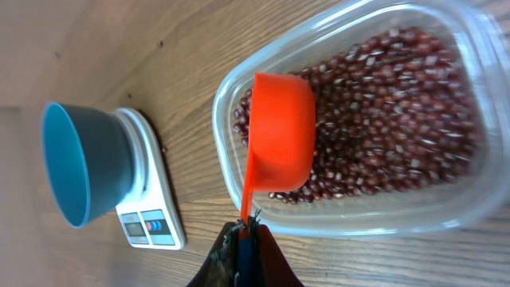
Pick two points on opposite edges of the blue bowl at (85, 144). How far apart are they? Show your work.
Actual size ≈ 13.9 cm
Edges: (77, 106), (100, 216)
Size in the image = √((100 − 77)² + (216 − 106)²) = 112 px
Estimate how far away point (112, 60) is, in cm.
43.2
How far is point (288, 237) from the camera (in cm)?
25.4
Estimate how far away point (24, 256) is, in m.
0.875
